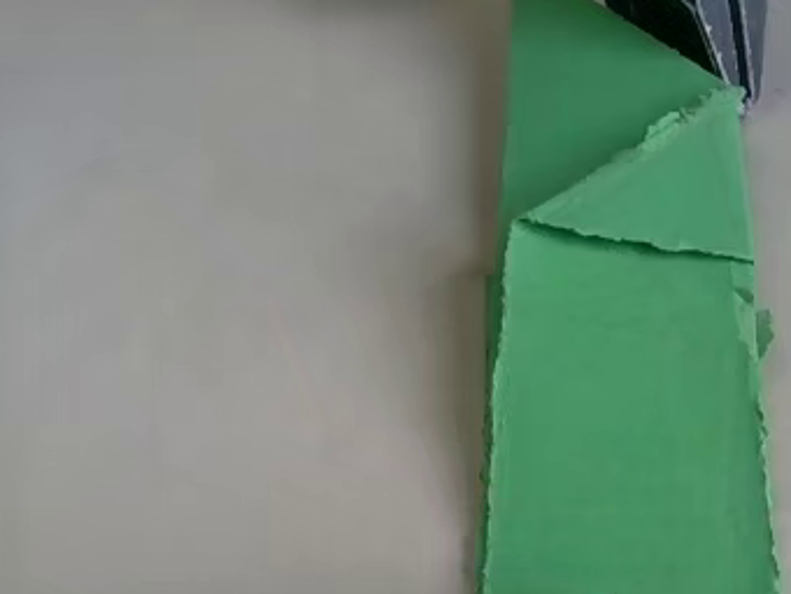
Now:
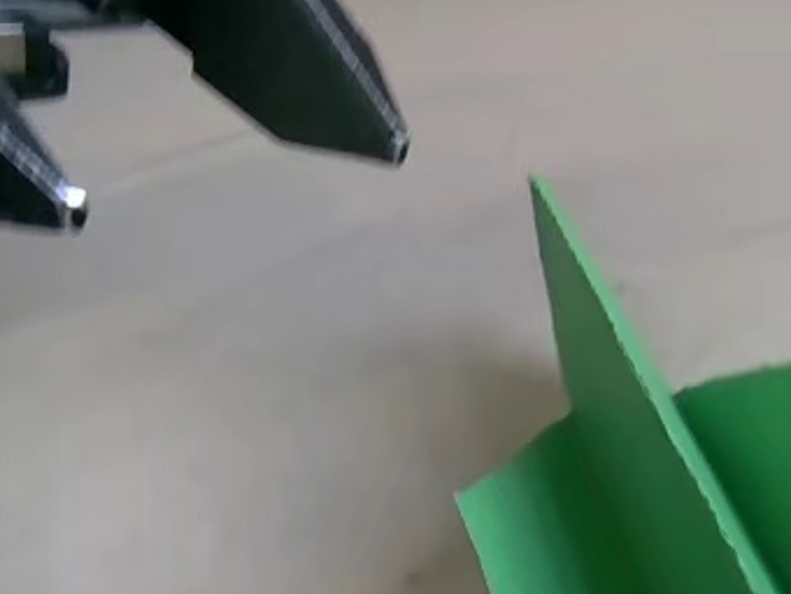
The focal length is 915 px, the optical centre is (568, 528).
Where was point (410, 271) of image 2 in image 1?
out of view
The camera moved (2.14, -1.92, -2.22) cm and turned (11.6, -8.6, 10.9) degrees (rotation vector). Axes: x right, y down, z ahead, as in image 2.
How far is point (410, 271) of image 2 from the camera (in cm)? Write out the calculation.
Match in image 1: out of view, so can't triangulate
Depth by eye ~ 21.2 cm
